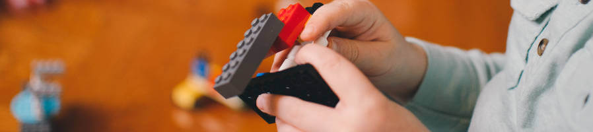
the plastic toy block at pixel (x=290, y=86) broader than 6 centimetres
Reply YES or NO.
=> NO.
Determine the length of the gray lego brick at pixel (x=248, y=55).
=> 4.4 centimetres.
Estimate the distance between the camera and the plastic toy block at pixel (x=290, y=86).
=> 26.2 centimetres.
